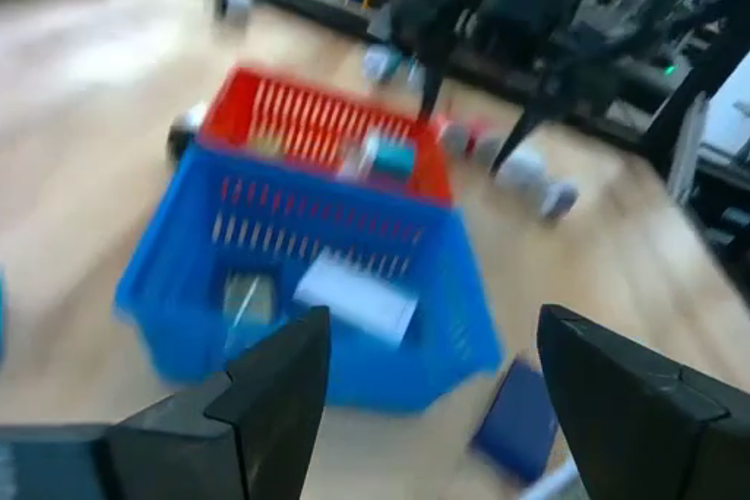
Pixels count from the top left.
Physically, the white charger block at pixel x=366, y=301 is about 61 mm in length.
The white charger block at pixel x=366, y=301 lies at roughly 254 mm from the camera.
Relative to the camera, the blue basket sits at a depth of 264 mm.
